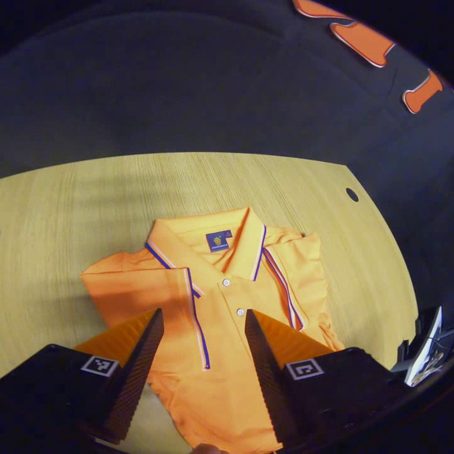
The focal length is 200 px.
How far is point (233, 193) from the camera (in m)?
0.333
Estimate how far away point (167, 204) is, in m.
0.298
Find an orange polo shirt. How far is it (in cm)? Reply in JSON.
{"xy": [221, 265], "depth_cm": 26.1}
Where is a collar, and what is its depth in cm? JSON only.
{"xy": [171, 251], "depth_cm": 25.2}
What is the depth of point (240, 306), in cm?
23.8
